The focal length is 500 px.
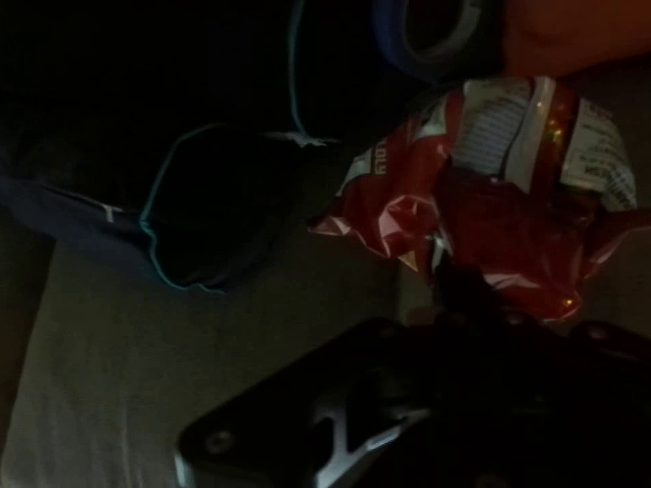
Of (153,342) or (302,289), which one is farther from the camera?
(153,342)

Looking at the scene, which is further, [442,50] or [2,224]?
[2,224]

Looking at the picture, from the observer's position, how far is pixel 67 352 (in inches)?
24.95

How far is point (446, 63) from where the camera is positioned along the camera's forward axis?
1.394 ft

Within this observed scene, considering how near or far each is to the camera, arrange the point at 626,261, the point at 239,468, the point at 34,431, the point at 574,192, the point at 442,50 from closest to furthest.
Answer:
the point at 239,468 → the point at 574,192 → the point at 626,261 → the point at 442,50 → the point at 34,431

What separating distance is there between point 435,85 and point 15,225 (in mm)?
703

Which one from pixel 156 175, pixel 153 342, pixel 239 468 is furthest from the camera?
pixel 153 342

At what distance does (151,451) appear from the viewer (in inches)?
20.35

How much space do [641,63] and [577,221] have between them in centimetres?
24.7

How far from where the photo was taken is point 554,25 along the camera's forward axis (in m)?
0.32

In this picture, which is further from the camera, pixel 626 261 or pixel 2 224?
pixel 2 224

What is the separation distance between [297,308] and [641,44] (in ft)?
1.10

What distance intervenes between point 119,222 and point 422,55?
0.28m

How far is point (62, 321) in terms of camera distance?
0.66 meters

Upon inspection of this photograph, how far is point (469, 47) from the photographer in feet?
1.39

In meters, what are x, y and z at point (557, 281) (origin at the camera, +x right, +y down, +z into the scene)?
(0.074, 0.012, 0.153)

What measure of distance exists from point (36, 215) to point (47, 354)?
21.1cm

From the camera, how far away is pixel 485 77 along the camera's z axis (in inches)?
17.14

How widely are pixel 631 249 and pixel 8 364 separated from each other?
2.583 ft

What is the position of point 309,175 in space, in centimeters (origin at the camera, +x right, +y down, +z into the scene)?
(-1.5, -6.8, 49.1)

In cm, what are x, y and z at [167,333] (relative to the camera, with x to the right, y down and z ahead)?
(-16.4, 9.3, 53.4)

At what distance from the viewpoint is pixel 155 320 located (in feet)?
1.80

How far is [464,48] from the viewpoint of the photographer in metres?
0.42
